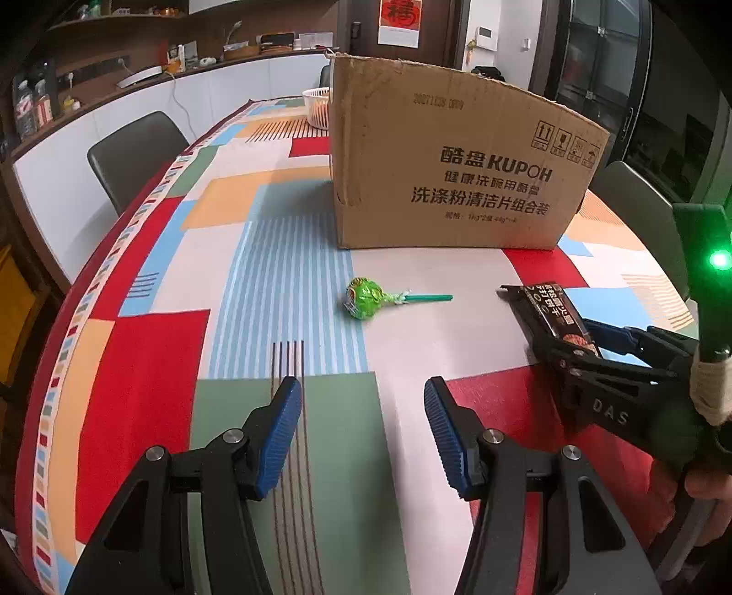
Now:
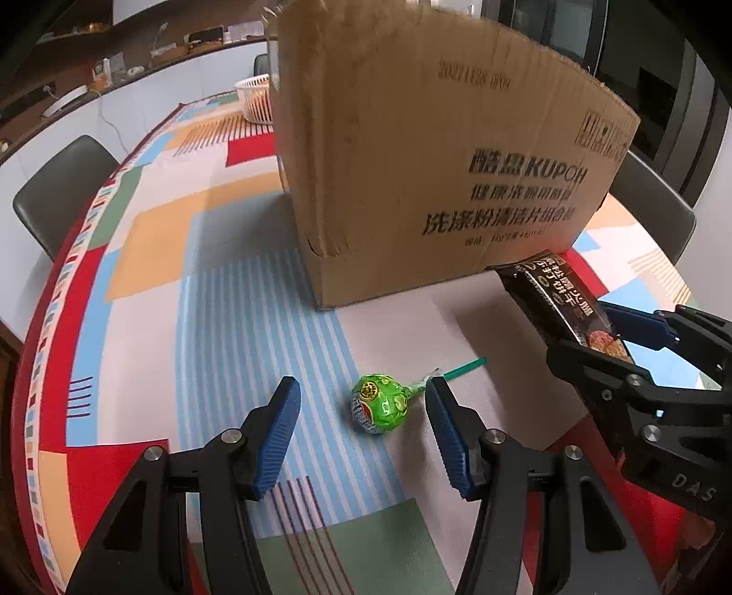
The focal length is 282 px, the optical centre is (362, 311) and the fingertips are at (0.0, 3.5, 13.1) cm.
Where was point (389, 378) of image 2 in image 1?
[372, 281]
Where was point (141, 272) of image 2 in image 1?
[213, 215]
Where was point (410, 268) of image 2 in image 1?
[405, 227]
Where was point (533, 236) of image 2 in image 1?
[508, 222]
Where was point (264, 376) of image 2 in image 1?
[292, 282]
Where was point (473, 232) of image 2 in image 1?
[451, 208]
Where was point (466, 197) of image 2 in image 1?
[441, 178]
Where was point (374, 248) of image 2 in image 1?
[379, 206]
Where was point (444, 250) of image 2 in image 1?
[431, 219]
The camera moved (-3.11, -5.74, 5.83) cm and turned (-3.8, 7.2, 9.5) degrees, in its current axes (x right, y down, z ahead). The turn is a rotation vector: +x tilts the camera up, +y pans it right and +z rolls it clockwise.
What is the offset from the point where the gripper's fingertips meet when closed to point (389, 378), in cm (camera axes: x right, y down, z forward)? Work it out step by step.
Same point in image 1: (372, 281)
Lens distortion: small
With the camera's turn undone = (372, 281) rotated by (3.8, -7.2, -9.5) degrees = (330, 263)
Disparity in y = 263 - 378 = -115 px
Pixels from centre = 263 - 311 = -48 px
Depth = (focal length * move down - pixels from centre * move ahead) / disparity = (282 * (-5.74) - (-48) * 5.83) / (-115) = (-1618.68 - (-279.84)) / (-115) = -1338.84 / (-115) = 11.6 cm
Right of the camera = (x - centre x) * depth / focal length = (389 - 362) * 11.6 / 282 = 1.1 cm
Down from the camera = (y - centre y) * depth / focal length = (378 - 311) * 11.6 / 282 = 2.8 cm
Offset = (right, down, depth) - fingertips = (1.1, 2.8, 11.6) - (0.0, 3.5, 13.1) = (1.1, -0.7, -1.5) cm
Between the fingers? yes
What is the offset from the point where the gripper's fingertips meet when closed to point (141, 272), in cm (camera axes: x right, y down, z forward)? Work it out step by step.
Same point in image 1: (213, 215)
Lens distortion: too large to triangulate
Estimated depth ≈ 16.8 cm
Right of the camera ≈ -17.2 cm
Down from the camera ≈ -3.0 cm
Offset = (right, down, depth) - fingertips = (-17.2, -3.0, 16.8) - (0.0, 3.5, 13.1) = (-17.2, -6.5, 3.7) cm
Between the fingers? no
